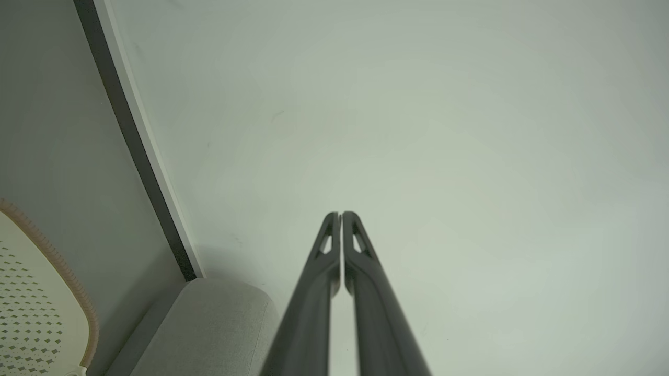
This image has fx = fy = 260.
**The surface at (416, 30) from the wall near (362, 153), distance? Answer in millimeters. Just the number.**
266

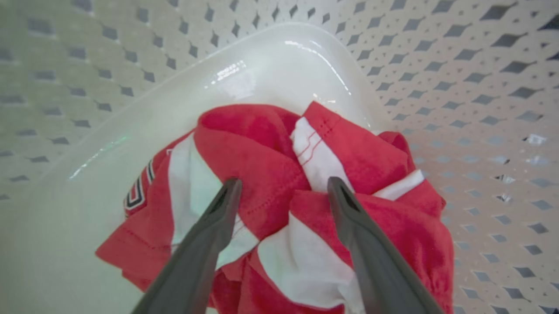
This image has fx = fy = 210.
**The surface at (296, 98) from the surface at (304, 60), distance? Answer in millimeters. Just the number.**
28

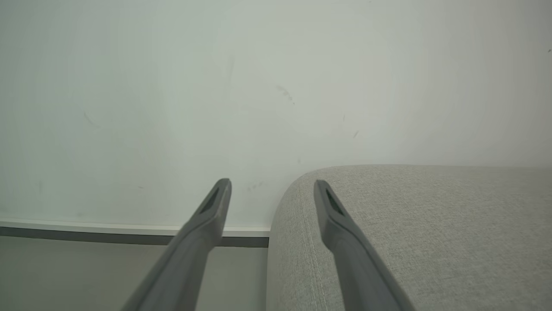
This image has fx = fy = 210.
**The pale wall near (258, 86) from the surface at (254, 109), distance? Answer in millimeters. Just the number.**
45

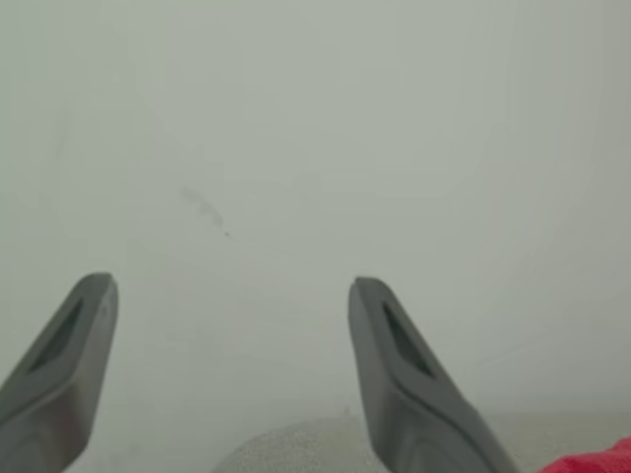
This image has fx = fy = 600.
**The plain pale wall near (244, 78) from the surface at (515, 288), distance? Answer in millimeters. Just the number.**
279

